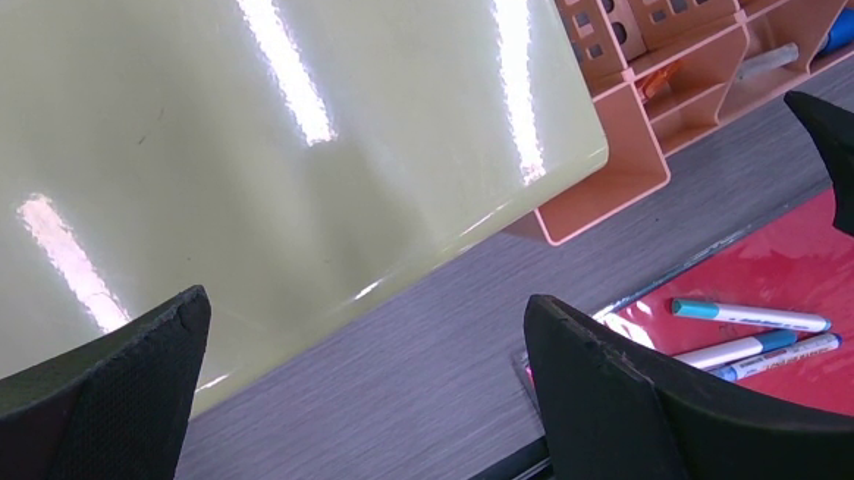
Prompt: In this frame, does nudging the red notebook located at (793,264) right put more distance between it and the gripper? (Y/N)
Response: Y.

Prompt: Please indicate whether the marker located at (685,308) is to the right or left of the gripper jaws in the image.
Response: Right.

